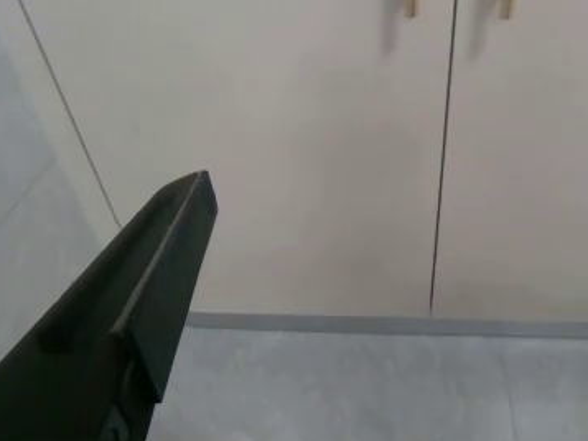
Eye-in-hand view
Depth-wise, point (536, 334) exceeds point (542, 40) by 36 cm.
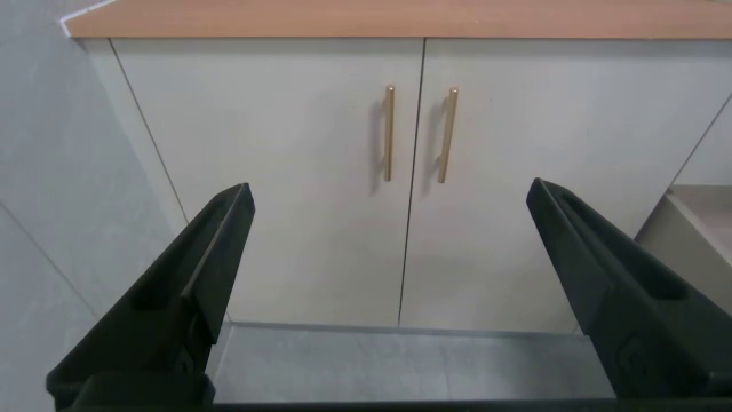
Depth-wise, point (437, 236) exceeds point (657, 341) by 60 cm.
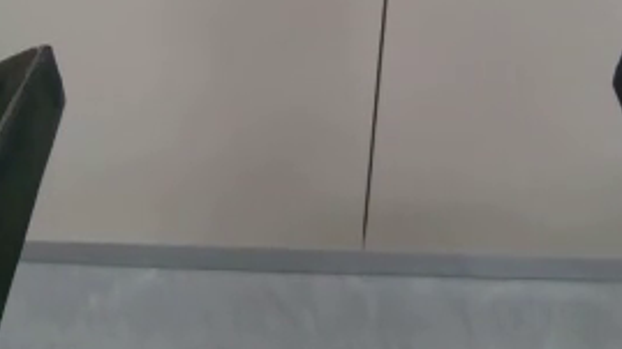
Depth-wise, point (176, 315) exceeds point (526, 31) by 28 cm.
